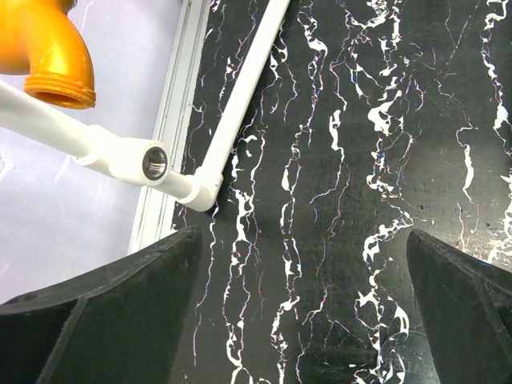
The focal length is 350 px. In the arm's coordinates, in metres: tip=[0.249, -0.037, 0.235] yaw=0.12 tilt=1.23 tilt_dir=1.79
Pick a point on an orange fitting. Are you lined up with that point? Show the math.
Orange fitting: pixel (28, 38)
Spot straight below the gripper: (362, 282)
Error right in the image ≈ -0.073 m
Error up in the image ≈ 0.054 m
Image right, in the arm's axes = (cos(yaw), sin(yaw)) = (cos(0.12), sin(0.12)) = (0.993, 0.120)
Image up, in the arm's axes = (-sin(yaw), cos(yaw)) = (-0.120, 0.993)
Move = error right × image right + error up × image up = -0.073 × (0.993, 0.120) + 0.054 × (-0.120, 0.993) = (-0.079, 0.045) m
Goal = tip + move = (0.249, -0.037) + (-0.079, 0.045) = (0.170, 0.008) m
Distance to move = √((-0.079)² + 0.045²) = 0.091 m
Lined up (within 0.02 m)? 0.091 ≥ 0.02, so no
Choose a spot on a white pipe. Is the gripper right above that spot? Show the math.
White pipe: pixel (209, 172)
Spot straight below the gripper: (362, 282)
Error right in the image ≈ -0.171 m
Error up in the image ≈ 0.127 m
Image right, in the arm's axes = (cos(yaw), sin(yaw)) = (cos(0.12), sin(0.12)) = (0.993, 0.120)
Image up, in the arm's axes = (-sin(yaw), cos(yaw)) = (-0.120, 0.993)
Move = error right × image right + error up × image up = -0.171 × (0.993, 0.120) + 0.127 × (-0.120, 0.993) = (-0.185, 0.106) m
Goal = tip + move = (0.249, -0.037) + (-0.185, 0.106) = (0.064, 0.069) m
Distance to move = √((-0.185)² + 0.106²) = 0.213 m
Lined up (within 0.02 m)? 0.213 ≥ 0.02, so no
